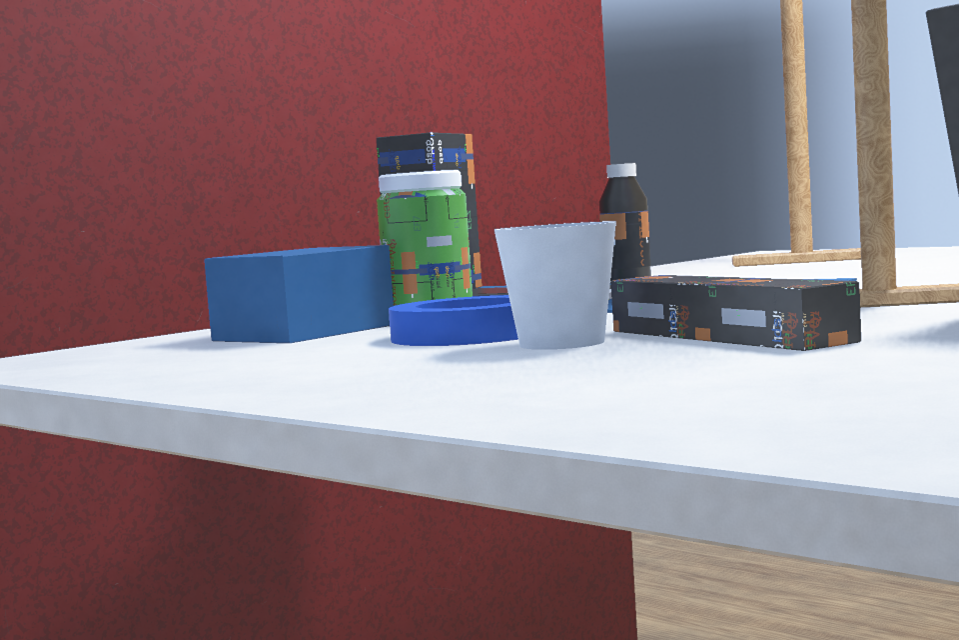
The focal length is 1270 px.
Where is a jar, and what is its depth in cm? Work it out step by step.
Position in the image: (426, 235)
Edge pixels: (379, 240), (468, 234)
Size in pixels = √((468 - 379)² + (240 - 234)²) = 89 px
True size ≈ 7.3 cm
Depth = focal length · true size / size in pixels = 1270 · 7.3 / 89 = 104.2 cm
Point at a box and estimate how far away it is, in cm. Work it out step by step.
Position in the image: (299, 294)
Edge pixels: (208, 303), (391, 287)
Size in pixels = √((391 - 208)² + (303 - 287)²) = 184 px
True size ≈ 14.7 cm
Depth = focal length · true size / size in pixels = 1270 · 14.7 / 184 = 101.5 cm
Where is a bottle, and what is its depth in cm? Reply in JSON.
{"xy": [629, 224], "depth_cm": 130.6}
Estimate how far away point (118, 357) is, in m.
0.94
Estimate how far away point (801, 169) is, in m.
1.46
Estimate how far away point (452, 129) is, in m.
1.72
